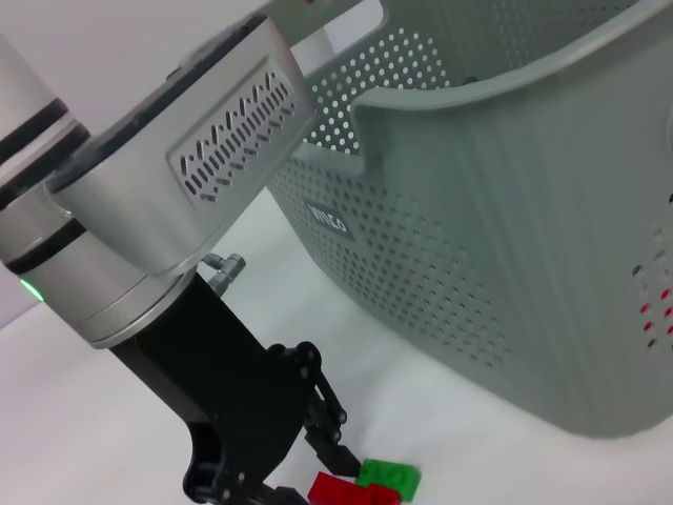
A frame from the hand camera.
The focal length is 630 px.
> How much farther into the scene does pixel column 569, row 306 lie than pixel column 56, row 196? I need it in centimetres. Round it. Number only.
5
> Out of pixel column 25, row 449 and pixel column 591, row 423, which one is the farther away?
pixel column 25, row 449
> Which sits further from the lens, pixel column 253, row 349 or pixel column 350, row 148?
pixel column 350, row 148
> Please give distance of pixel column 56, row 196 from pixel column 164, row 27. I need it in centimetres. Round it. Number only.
60
